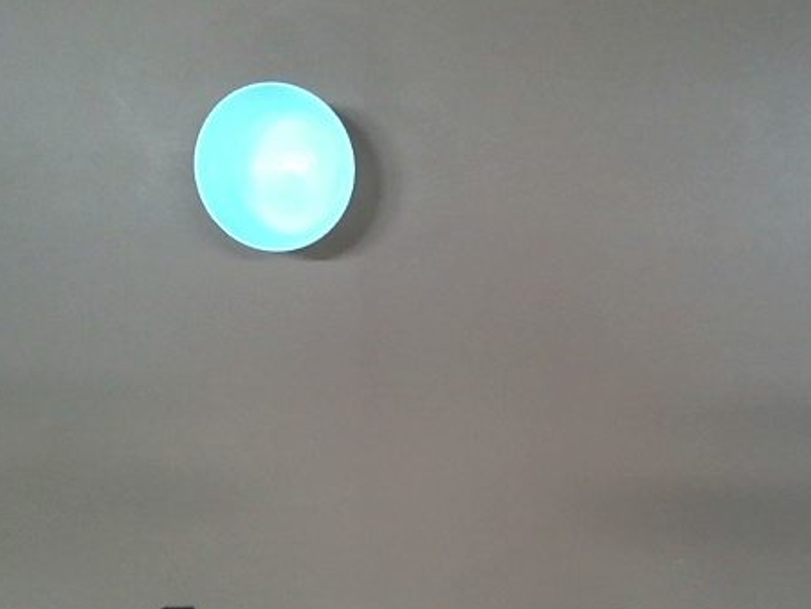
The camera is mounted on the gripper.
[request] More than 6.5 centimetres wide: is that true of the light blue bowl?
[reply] Yes.
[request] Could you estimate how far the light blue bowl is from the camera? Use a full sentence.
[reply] The light blue bowl is at a depth of 54.4 centimetres.
